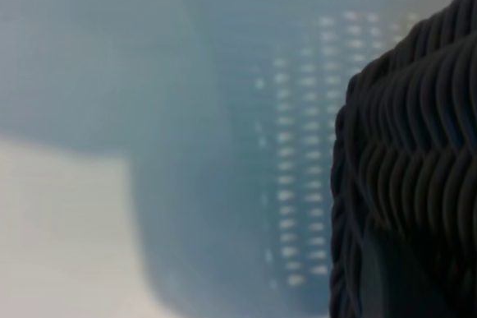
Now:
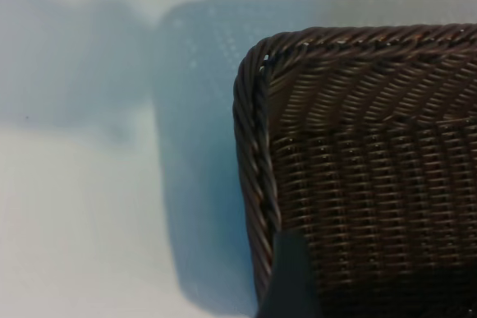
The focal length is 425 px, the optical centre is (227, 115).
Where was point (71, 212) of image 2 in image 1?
[73, 178]
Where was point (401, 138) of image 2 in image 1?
out of view
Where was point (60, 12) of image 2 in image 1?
out of view
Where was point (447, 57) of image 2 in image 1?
out of view
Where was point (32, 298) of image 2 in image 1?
[5, 302]
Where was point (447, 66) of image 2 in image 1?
out of view
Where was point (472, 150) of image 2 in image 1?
out of view
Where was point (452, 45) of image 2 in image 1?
out of view
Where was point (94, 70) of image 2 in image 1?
out of view
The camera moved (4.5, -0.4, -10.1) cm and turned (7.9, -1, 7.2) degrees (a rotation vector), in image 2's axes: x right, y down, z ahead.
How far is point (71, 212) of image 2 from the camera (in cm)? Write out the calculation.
Same point in image 1: (73, 178)
Lens distortion: small
Without the rotation = (73, 178) rotated by (-7.9, 1, -7.2) degrees = (89, 258)
Shift in y = 258 - 212 = 46 px
Pixels from centre = 258 - 115 = 143 px
Depth = (focal length * move down - pixels from centre * move ahead) / shift = (425 * (-0.4) - 143 * (-10.1)) / 46 = (-170 - (-1444.3)) / 46 = 1274.3 / 46 = 27.7 cm
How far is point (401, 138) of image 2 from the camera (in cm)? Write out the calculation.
Same point in image 1: out of view, so can't triangulate
Estimated depth: about 33.4 cm
